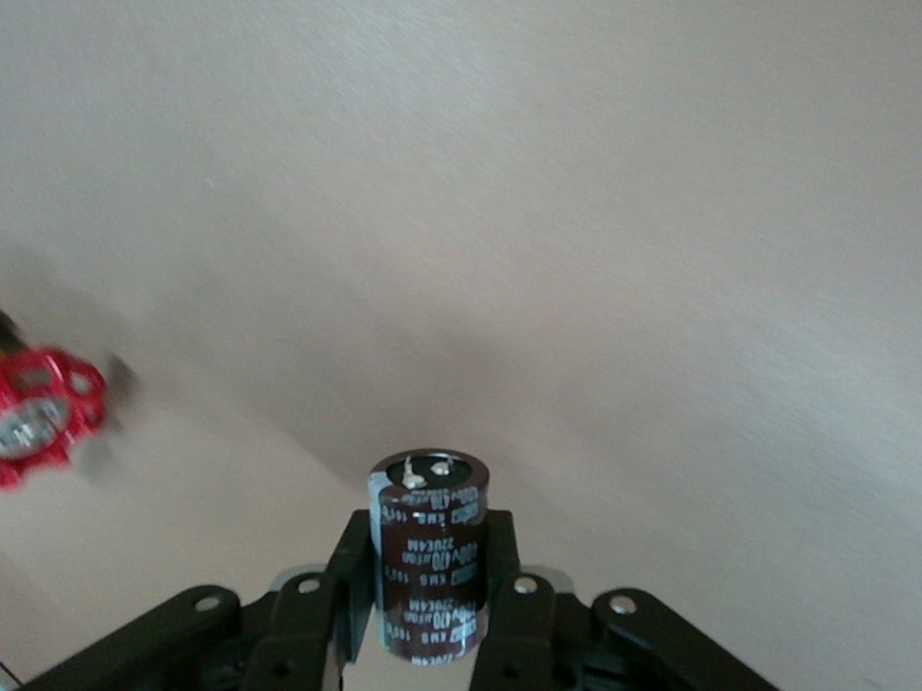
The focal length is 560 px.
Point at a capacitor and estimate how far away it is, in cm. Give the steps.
Location: (427, 556)
Endpoints: (429, 449), (429, 664)
Size in pixels = 664 − 449 = 215 px
True size ≈ 5.2 cm
Depth = focal length × true size / size in pixels = 560 × 5.2 / 215 = 13.5 cm
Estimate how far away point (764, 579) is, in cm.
19.0
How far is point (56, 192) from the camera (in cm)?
19.3
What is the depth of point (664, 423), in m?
0.18
